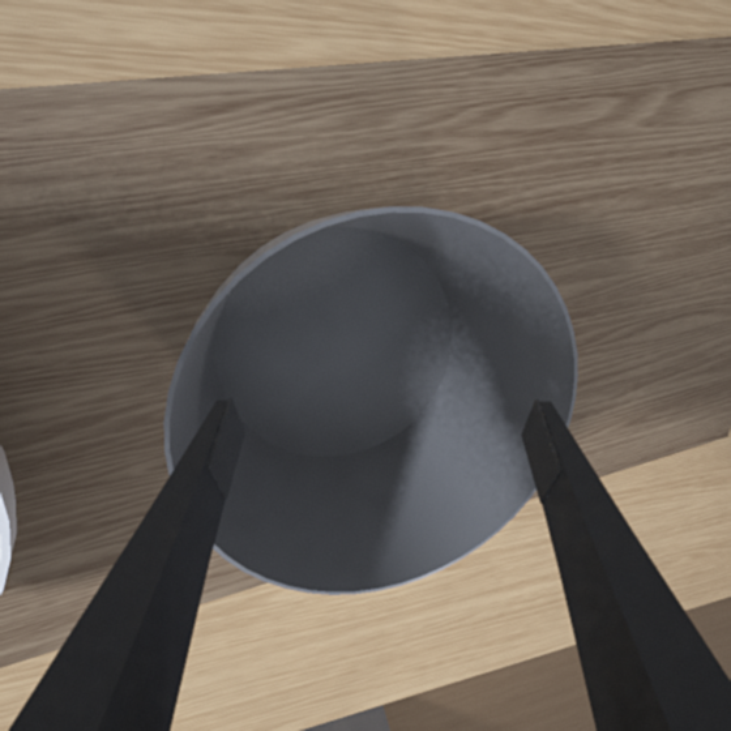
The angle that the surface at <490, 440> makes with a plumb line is 6 deg.
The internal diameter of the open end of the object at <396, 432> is 15.8 centimeters.
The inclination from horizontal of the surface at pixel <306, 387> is 0 deg.
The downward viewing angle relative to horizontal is 63 deg.
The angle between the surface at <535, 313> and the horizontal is 86 deg.
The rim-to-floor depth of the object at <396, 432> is 9.1 centimeters.
